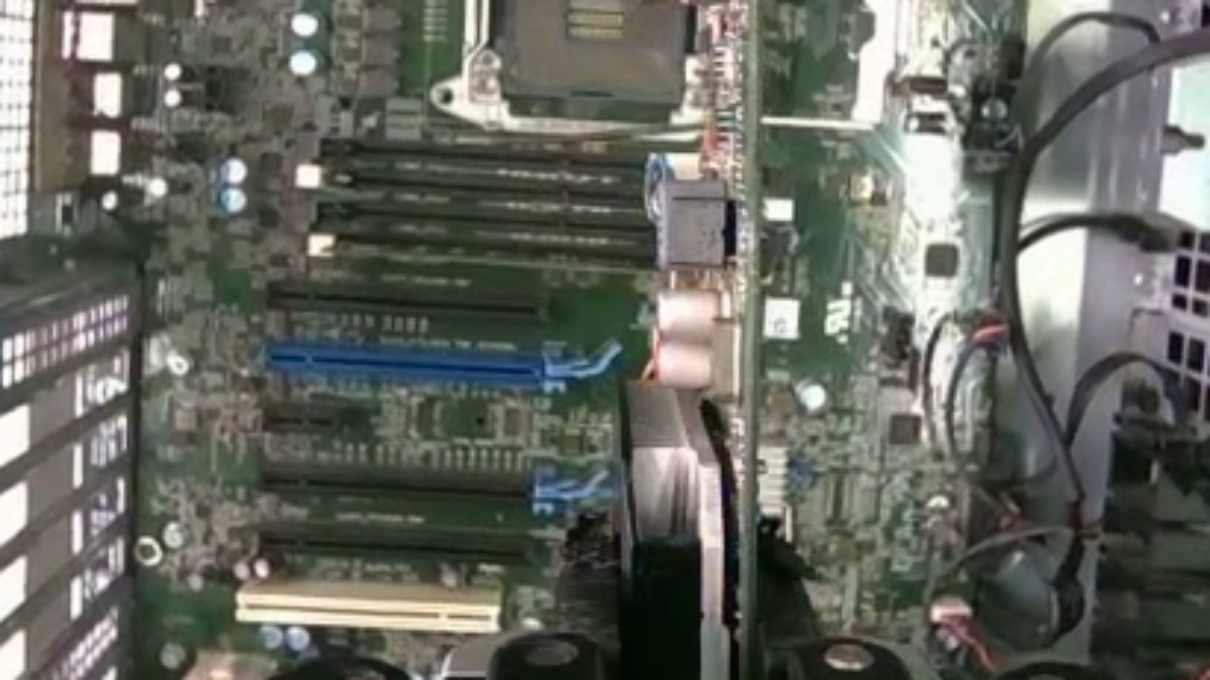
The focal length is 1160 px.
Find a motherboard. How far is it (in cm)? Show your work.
Pixel: (454, 178)
Endpoints: (100, 204), (991, 242)
Size in pixels = √((991 - 100)² + (242 - 204)²) = 892 px
Actual size ≈ 29.1 cm
Depth = focal length × actual size / size in pixels = 1160 × 29.1 / 892 = 37.8 cm
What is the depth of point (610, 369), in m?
0.385
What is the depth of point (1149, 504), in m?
0.329
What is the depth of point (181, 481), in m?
0.385
